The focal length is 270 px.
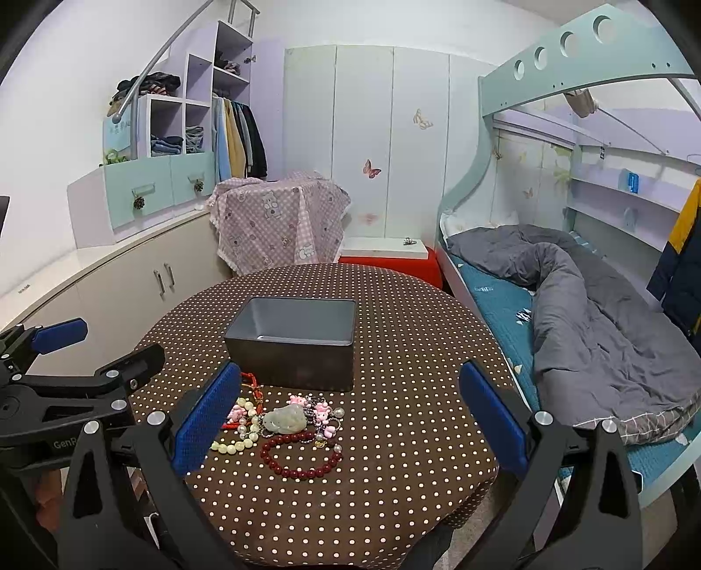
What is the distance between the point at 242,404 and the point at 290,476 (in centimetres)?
9.3

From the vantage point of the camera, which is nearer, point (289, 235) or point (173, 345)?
point (173, 345)

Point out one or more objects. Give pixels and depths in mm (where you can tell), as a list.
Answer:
- grey duvet [592,316]
- red box [409,268]
- pale green jade pendant [285,419]: 236 mm
- dark red bead bracelet [302,456]

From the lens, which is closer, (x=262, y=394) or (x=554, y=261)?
(x=262, y=394)

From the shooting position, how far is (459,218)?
5.693ft

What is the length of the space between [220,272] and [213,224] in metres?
0.248

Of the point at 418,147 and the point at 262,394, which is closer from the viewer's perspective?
the point at 262,394

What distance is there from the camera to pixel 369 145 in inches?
64.79

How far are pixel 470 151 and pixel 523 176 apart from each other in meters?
0.455

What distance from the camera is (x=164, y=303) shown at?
2.863 feet

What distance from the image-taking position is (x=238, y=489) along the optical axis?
0.564 feet

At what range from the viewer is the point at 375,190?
1777 mm

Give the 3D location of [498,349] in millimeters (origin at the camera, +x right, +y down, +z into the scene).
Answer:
(218, 92, 345)

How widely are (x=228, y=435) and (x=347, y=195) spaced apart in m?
1.671

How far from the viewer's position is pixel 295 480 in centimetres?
18.8

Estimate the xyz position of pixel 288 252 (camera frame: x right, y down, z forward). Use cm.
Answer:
(-28.3, -15.8, 123.7)

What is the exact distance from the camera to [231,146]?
126.2 cm

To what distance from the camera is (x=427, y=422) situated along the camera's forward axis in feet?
0.807
